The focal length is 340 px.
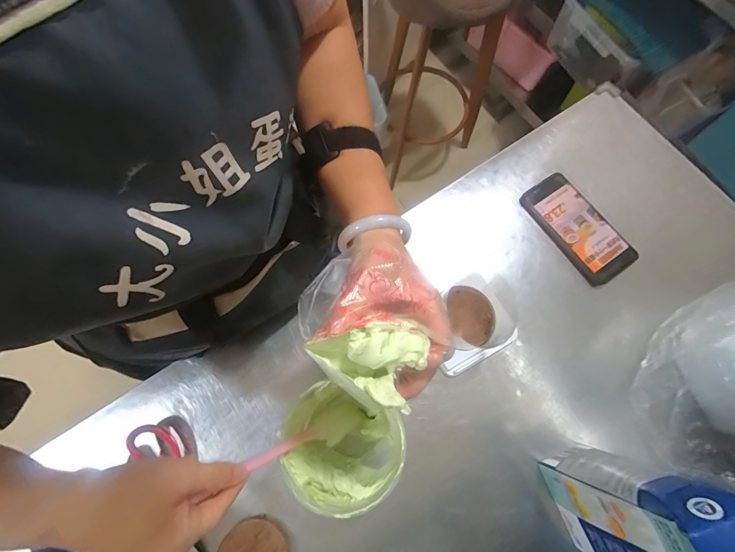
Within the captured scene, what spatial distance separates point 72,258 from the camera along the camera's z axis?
180mm

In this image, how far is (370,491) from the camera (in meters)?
0.344

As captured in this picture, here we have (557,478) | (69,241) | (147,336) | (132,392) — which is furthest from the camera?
(132,392)

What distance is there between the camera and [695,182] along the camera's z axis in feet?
1.611

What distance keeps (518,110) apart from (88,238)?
154.3 centimetres

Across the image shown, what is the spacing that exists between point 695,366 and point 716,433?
0.096 metres

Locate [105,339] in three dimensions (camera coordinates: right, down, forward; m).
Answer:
(-0.246, 0.059, 0.322)

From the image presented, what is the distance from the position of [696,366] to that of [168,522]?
507 millimetres

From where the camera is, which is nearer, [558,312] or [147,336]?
[147,336]

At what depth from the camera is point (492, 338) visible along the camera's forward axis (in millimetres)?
418

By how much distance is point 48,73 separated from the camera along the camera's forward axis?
13.5 cm

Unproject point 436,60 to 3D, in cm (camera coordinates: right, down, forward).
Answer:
(31.0, -96.7, 153.8)

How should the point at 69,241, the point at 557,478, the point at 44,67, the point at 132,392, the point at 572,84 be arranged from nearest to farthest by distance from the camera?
the point at 44,67
the point at 69,241
the point at 557,478
the point at 132,392
the point at 572,84

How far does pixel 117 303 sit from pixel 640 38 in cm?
134.7

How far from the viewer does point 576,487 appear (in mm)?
336

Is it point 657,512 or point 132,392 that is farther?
point 132,392

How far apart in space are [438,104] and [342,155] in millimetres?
1511

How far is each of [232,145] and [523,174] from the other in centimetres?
44.1

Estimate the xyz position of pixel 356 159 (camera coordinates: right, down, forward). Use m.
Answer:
(-0.010, -0.101, 0.296)

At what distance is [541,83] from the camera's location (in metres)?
1.217

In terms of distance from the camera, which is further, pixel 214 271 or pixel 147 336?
pixel 147 336

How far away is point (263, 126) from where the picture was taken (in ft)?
0.724

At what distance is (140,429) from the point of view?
15.37 inches
